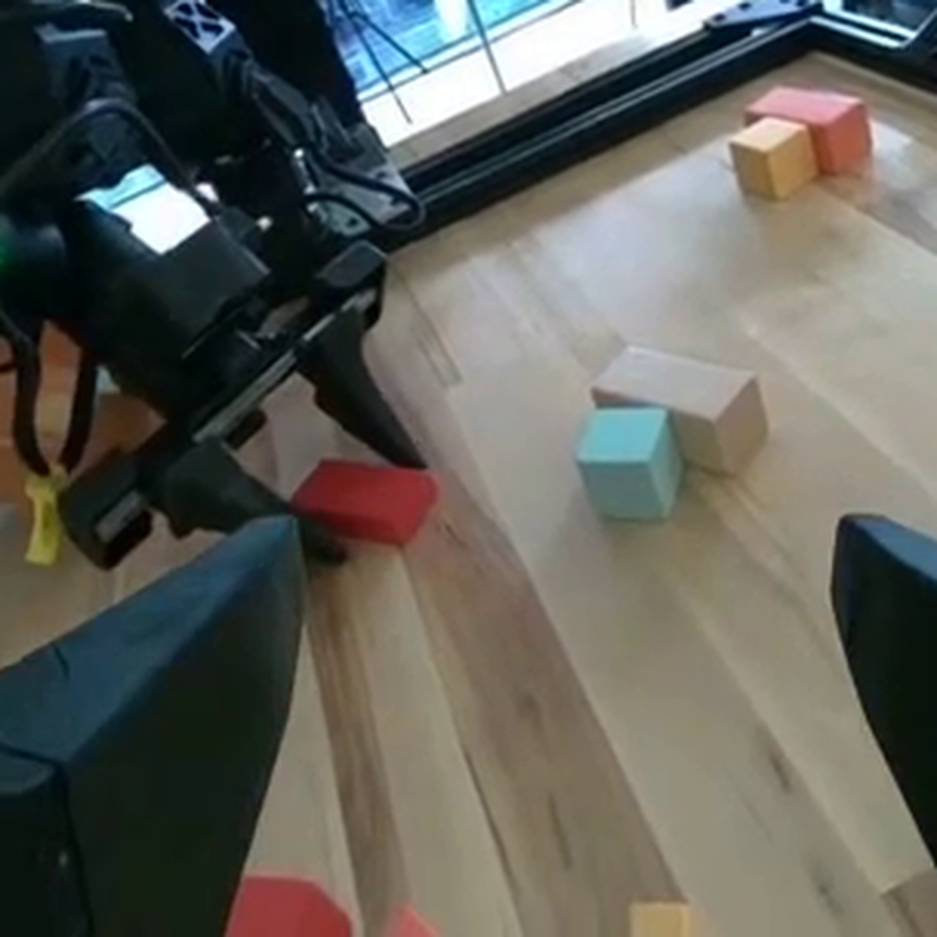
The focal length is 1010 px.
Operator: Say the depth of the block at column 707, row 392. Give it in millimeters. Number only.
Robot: 374
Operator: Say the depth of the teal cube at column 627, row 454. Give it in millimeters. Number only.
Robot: 363
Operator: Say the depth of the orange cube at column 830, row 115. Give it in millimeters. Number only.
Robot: 510
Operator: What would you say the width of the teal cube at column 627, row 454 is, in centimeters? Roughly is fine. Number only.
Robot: 4
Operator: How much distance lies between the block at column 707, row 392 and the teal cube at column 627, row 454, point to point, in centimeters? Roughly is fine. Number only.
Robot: 4
